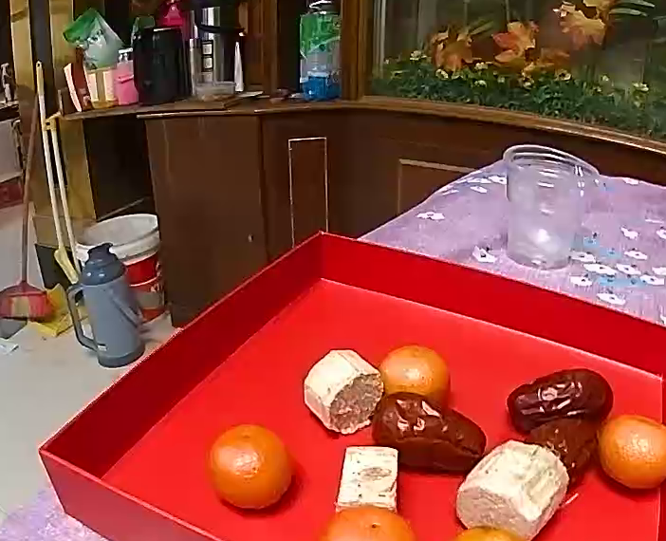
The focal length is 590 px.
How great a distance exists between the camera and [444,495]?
219mm

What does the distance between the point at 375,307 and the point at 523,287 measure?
0.296 ft

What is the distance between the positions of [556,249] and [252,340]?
26.1 cm

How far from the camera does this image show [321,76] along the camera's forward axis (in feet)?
4.971

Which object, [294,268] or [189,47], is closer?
[294,268]

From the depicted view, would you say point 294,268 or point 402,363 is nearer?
point 402,363

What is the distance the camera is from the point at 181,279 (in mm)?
1848

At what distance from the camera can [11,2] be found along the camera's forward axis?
1879 mm

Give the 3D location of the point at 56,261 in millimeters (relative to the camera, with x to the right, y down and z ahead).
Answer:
(-1065, -91, 2094)

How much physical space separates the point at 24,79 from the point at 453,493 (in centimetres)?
231.2

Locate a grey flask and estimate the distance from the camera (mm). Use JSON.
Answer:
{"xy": [109, 308], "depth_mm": 1666}

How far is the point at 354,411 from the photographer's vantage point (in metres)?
0.250

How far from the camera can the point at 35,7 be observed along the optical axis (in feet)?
5.984

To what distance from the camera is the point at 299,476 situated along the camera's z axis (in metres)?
0.228

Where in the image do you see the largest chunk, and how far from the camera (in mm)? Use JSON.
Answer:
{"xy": [512, 489], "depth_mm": 184}

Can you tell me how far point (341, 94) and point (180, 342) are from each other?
1.370 metres

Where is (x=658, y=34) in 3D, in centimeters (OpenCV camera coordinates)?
(73.4, -62.2, 117.1)

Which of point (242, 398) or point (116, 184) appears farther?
point (116, 184)

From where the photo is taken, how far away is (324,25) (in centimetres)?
145.0
